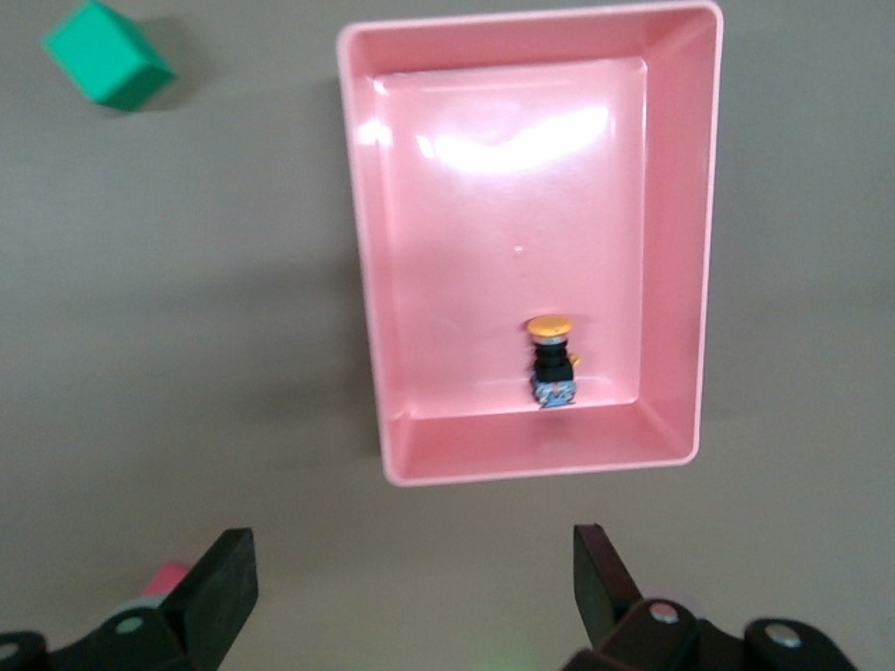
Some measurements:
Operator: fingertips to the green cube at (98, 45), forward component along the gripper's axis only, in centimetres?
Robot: Around 24.3 centimetres forward.
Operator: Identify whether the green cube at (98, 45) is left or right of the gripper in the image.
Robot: The answer is left.
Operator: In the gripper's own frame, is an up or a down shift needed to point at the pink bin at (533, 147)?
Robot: It's up.
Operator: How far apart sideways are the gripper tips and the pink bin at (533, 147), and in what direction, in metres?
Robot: 0.082 metres right.
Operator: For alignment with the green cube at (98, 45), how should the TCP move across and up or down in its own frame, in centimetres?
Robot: It's 23.4 centimetres left and 23.8 centimetres up.
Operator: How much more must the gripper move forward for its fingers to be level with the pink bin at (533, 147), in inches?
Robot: Around 12.0 inches to go.
